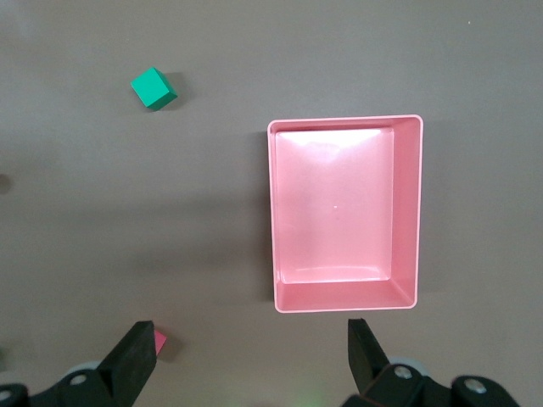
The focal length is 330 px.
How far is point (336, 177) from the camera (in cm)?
61.8
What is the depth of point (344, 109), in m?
0.597
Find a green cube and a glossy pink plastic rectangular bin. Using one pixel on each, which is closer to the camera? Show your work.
Green cube: at (151, 85), depth ~ 54.5 cm
Glossy pink plastic rectangular bin: at (345, 174), depth ~ 61.6 cm
Compare the depths: 54.5 < 61.6
Answer: green cube
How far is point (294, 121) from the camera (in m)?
0.512
